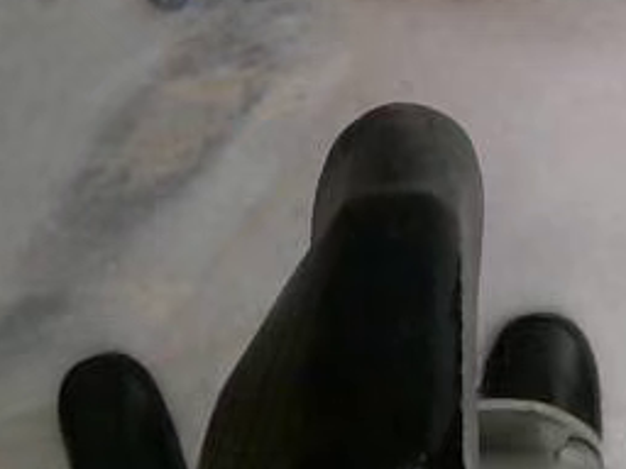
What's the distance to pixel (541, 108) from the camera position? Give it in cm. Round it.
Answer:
61 cm from the camera.
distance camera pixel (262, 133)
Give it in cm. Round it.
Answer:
Pixel (262, 133) sits about 65 cm away.
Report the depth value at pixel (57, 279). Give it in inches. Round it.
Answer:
Depth: 27 in.
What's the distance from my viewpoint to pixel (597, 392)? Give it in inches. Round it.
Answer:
It's 24 in away.
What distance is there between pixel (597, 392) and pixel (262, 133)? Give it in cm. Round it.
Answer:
Roughly 27 cm in a straight line.
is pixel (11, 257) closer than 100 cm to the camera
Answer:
Yes
